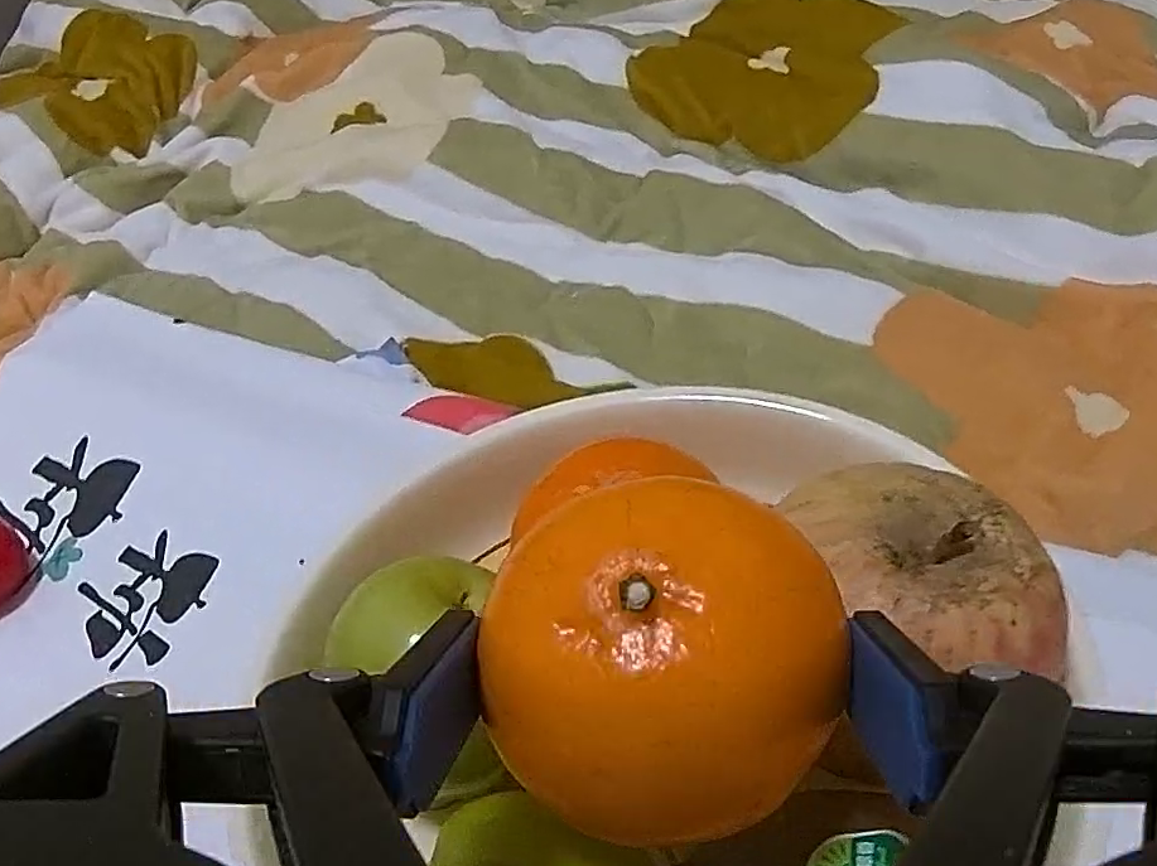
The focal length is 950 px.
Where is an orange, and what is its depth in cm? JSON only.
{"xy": [659, 652], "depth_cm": 11.3}
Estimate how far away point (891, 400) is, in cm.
53.7
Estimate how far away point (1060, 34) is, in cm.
84.5
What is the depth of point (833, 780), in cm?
16.9
